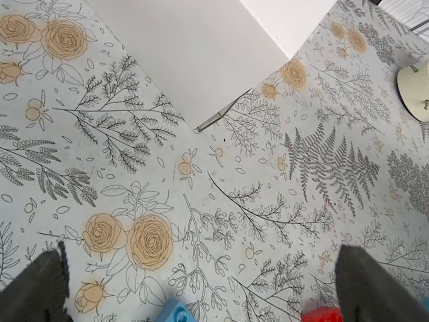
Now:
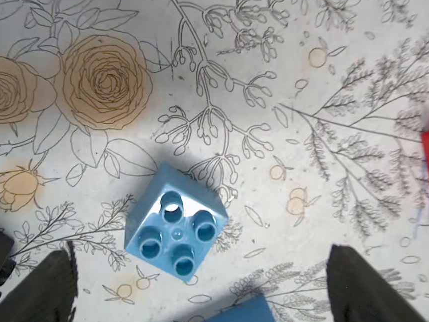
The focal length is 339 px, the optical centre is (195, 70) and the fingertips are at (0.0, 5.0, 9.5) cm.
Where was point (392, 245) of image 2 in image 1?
out of view
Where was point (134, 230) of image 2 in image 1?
out of view
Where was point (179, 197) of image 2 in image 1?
[185, 311]
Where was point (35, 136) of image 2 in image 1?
[110, 264]
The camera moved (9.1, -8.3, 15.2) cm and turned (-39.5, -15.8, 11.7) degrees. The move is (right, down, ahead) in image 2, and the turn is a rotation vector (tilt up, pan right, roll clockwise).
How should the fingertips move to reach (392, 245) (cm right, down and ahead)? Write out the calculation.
In image 1: out of view, so can't triangulate
Estimated depth ≈ 18.2 cm
Right of the camera ≈ 10.5 cm
Down from the camera ≈ 8.8 cm
Offset = (right, down, depth) - fingertips = (10.5, 8.8, 18.2) - (0.0, 5.0, 9.5) = (10.5, 3.8, 8.7) cm
Would the fingertips close on that exact spot? no
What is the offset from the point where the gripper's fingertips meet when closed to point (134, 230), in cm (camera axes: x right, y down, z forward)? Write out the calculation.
In image 1: out of view, so can't triangulate
Estimated depth ≈ 13.7 cm
Right of the camera ≈ -2.5 cm
Down from the camera ≈ 6.0 cm
Offset = (right, down, depth) - fingertips = (-2.5, 6.0, 13.7) - (0.0, 5.0, 9.5) = (-2.5, 1.0, 4.2) cm
Would the fingertips close on that exact spot? no
